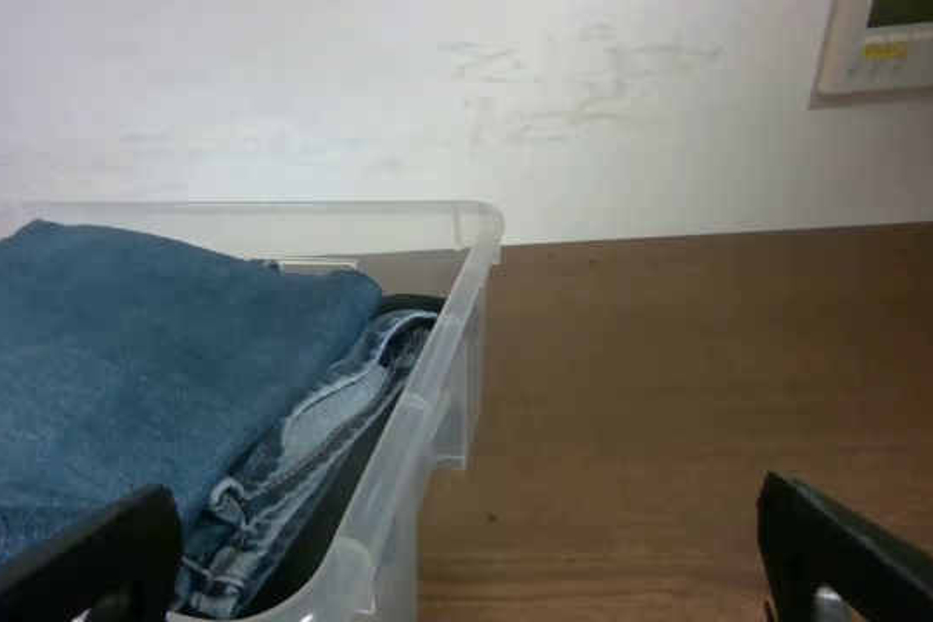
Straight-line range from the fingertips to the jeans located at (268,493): 13 centimetres.
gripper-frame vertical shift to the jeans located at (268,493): 8 centimetres down.
